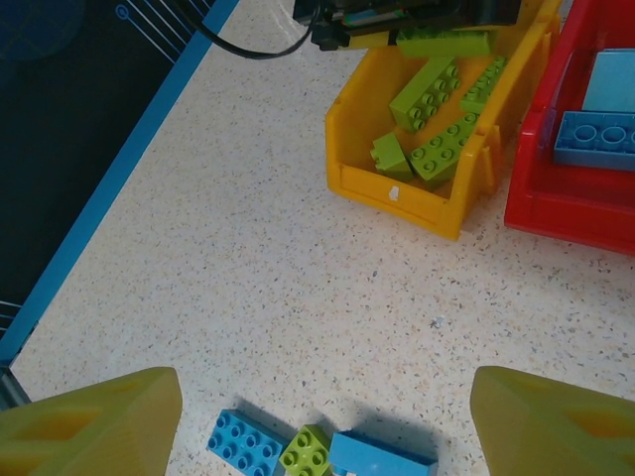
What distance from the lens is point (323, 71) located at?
0.44 m

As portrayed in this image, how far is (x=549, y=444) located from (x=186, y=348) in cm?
36.1

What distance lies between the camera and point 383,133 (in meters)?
0.35

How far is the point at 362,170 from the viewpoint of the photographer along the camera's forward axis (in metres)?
0.31

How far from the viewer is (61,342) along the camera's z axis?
0.46 meters

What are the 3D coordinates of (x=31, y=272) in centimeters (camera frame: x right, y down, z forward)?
(-41.1, 4.3, 54.9)

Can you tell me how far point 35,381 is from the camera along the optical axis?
459 millimetres

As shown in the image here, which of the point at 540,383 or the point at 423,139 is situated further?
the point at 423,139

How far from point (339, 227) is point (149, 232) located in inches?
9.93

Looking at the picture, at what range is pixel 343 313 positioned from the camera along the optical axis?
31.8 centimetres

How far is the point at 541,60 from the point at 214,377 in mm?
358

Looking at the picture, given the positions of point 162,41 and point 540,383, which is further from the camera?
point 162,41

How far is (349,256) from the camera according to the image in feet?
1.10

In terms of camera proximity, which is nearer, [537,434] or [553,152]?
[537,434]

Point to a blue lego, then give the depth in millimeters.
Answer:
(246,443), 289 millimeters

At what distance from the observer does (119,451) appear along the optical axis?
0.221 feet

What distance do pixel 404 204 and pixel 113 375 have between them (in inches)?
13.67

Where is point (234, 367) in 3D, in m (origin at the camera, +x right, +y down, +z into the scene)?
(-0.075, 0.112, 0.345)
